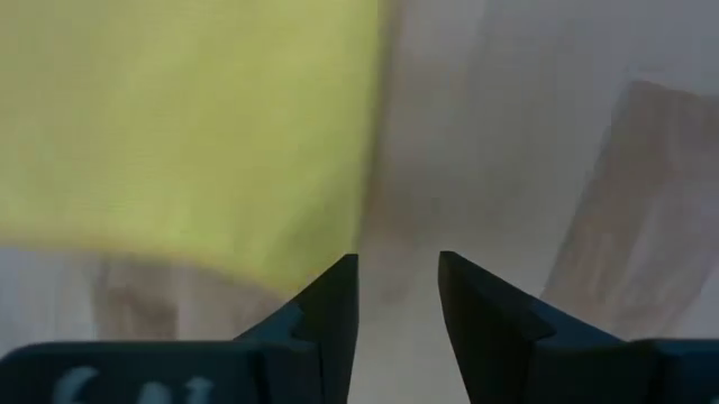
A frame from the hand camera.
the yellow towel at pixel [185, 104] separation from fingertips: 0.09 metres
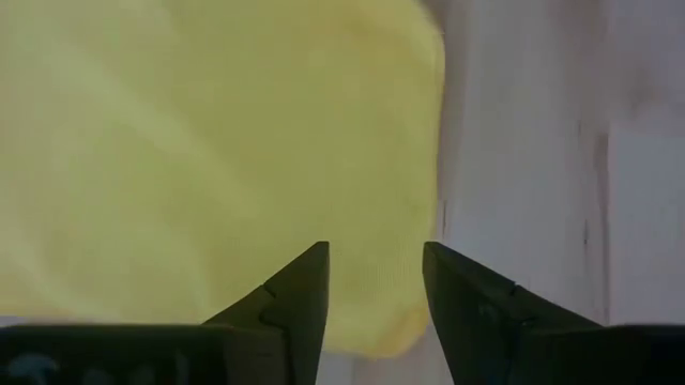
the yellow towel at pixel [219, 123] separation from fingertips: 0.14 metres
